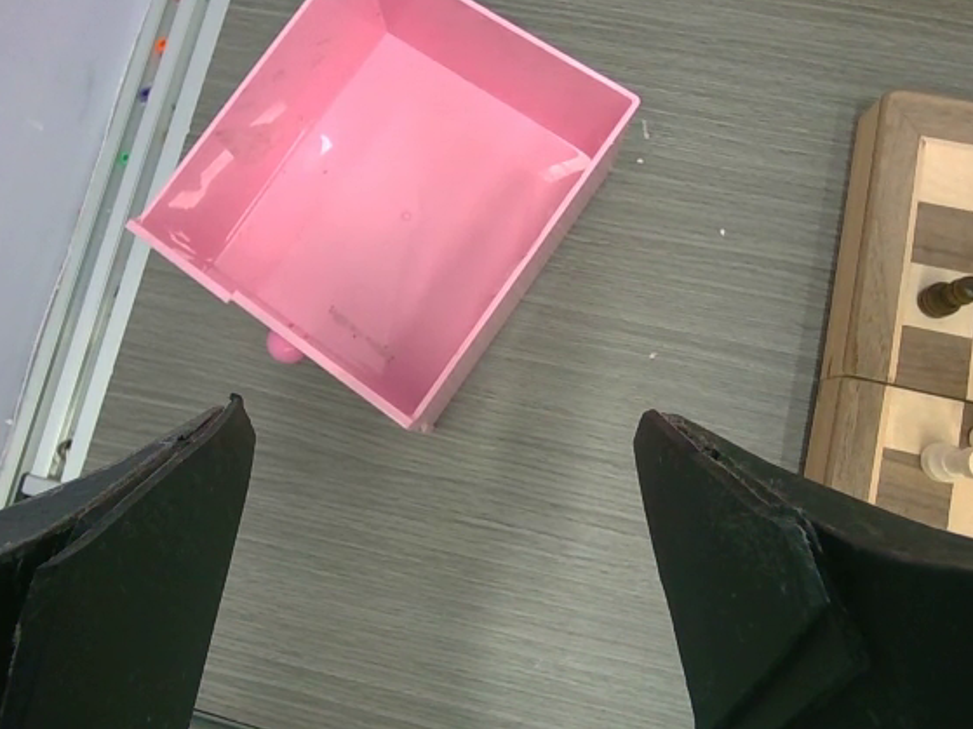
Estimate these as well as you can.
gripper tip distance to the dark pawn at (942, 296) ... 261 mm.
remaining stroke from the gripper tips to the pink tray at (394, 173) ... 215 mm.
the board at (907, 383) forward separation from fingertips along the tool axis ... 94 mm.
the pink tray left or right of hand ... Left.
